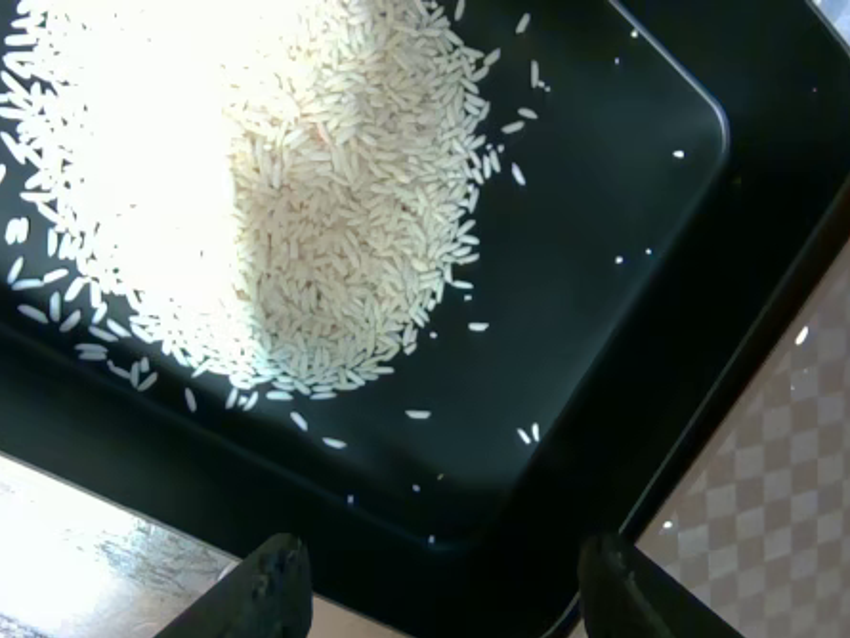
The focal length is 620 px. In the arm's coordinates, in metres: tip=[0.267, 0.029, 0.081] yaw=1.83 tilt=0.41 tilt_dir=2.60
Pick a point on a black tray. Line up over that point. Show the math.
Black tray: pixel (602, 352)
Going straight down, the gripper lands at: (342, 409)
Gap right in the picture ≈ 0.083 m
Gap up in the picture ≈ 0.013 m
Picture right, in the arm's axes = (cos(yaw), sin(yaw)) = (cos(1.83), sin(1.83)) = (-0.256, 0.967)
Picture up, in the arm's axes = (-sin(yaw), cos(yaw)) = (-0.967, -0.256)
Move = gap right × picture right + gap up × picture up = 0.083 × (-0.256, 0.967) + 0.013 × (-0.967, -0.256) = (-0.034, 0.077) m
Target = tip + move = (0.267, 0.029) + (-0.034, 0.077) = (0.233, 0.106) m
Length of the move = √((-0.034)² + 0.077²) = 0.084 m
Lined up to begin with (within 0.02 m)? 0.084 ≥ 0.02, so no
